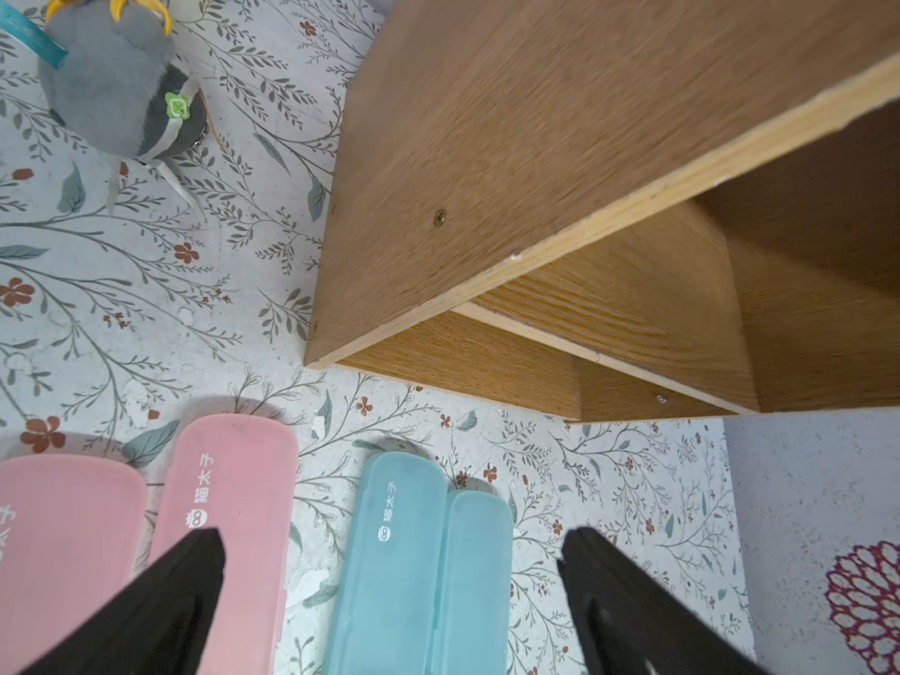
As shown by the wrist cam, the gripper reaches the grey plush bird at 122,99 in aim by moving up.
Only counting the approach direction, the grey plush bird at 122,99 is forward of the fingertip plane by 17.1 cm.
The horizontal offset in the image from the tool tip to the grey plush bird at 122,99 is 15.0 cm to the left.
